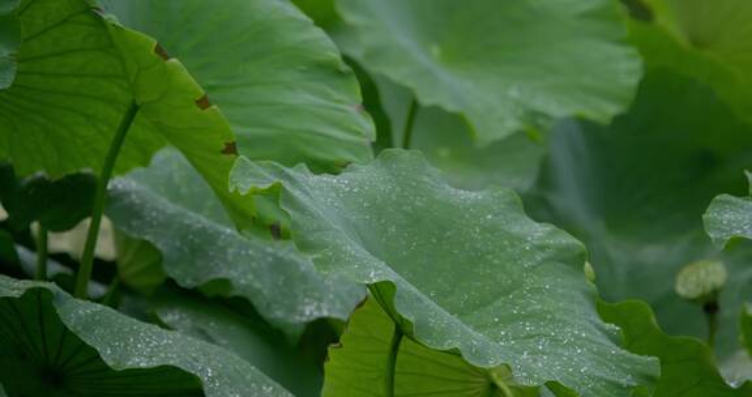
**Question:** Could a parallel gripper set to 0.1 m close around the lotus seed pod at [701, 281]?
(A) No
(B) Yes
**Answer:** (B)

**Question:** What would you say the width of the green stem at [99, 203] is?
(A) 0.01 m
(B) 0.02 m
(C) 0.03 m
**Answer:** (A)

**Question:** Measure the straight-line distance from the green lotus leaf at [221, 247] to the green stem at [99, 203].
(A) 0.16 m
(B) 0.08 m
(C) 0.68 m
(D) 0.33 m
**Answer:** (D)

**Question:** Tell me the distance between the camera and the green stem at [99, 203].
(A) 5.22 m
(B) 2.58 m
**Answer:** (B)

